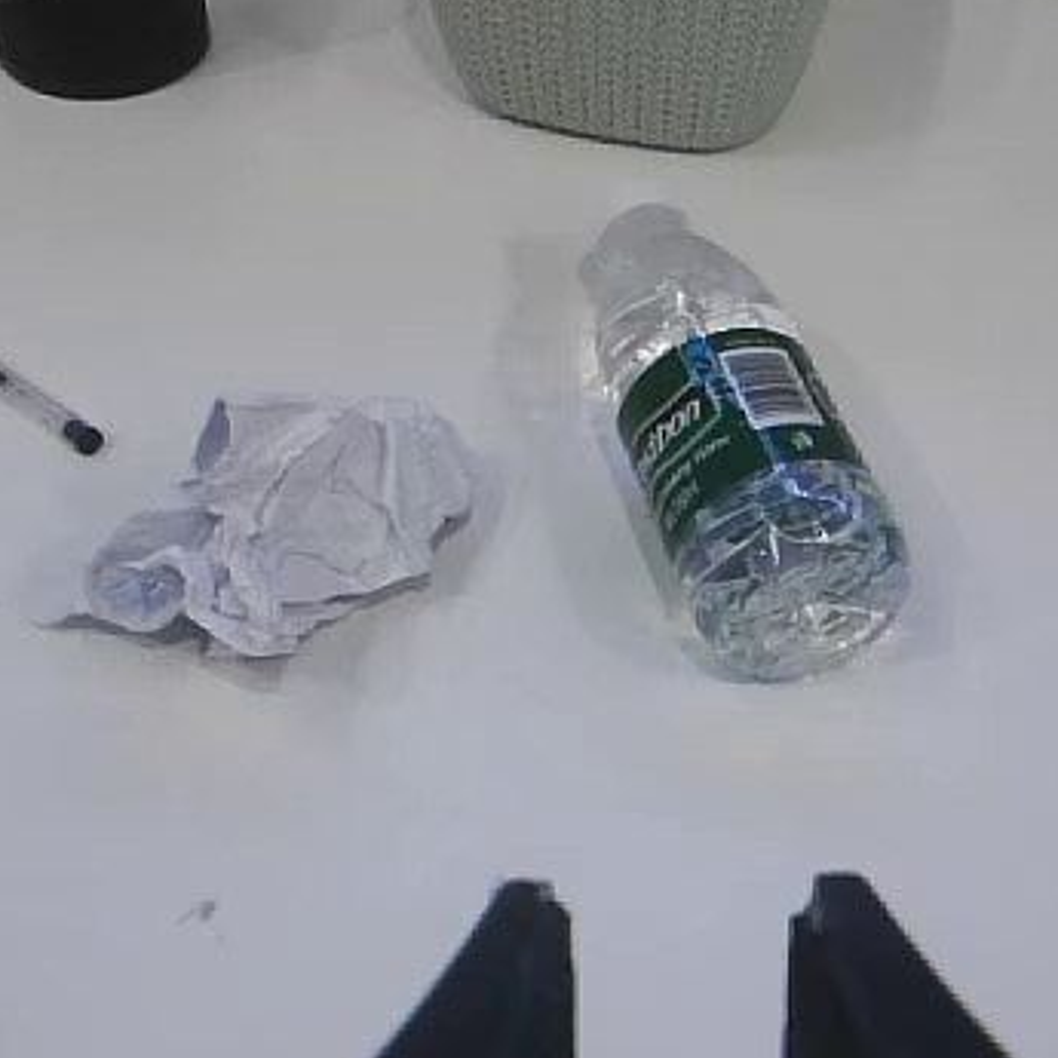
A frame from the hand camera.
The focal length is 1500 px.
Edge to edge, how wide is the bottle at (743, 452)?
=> 61 millimetres.
